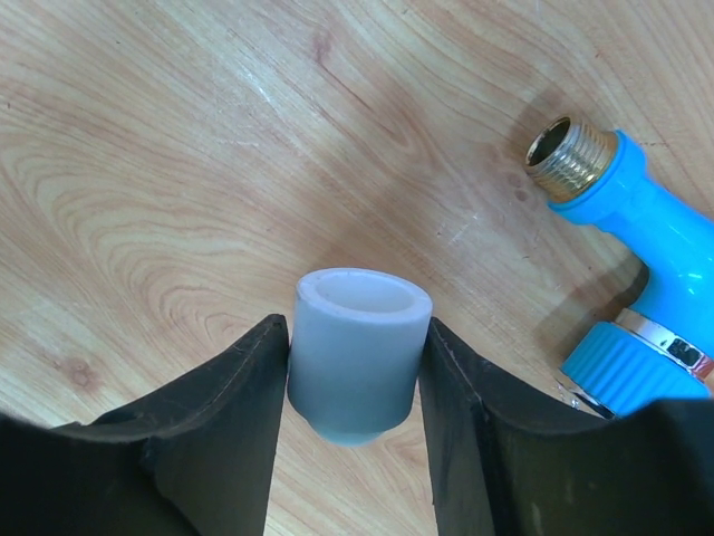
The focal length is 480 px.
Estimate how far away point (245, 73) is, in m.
0.139
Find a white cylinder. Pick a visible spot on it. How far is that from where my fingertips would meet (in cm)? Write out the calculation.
Where the fingertips would meet: at (332, 323), depth ≈ 14.9 cm
White cylinder: at (338, 335), depth ≈ 10.6 cm
Ahead = object depth - fingertip depth = 10.6 - 14.9 = -4.3 cm
Right of the fingertips ≈ 0.3 cm
Down from the fingertips ≈ -0.3 cm
Straight-line distance = √(ahead² + right² + down²) = √((-4.3)² + 0.3² + (-0.3)²) = 4.3 cm
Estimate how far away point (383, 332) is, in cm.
10.5
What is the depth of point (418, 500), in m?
0.194
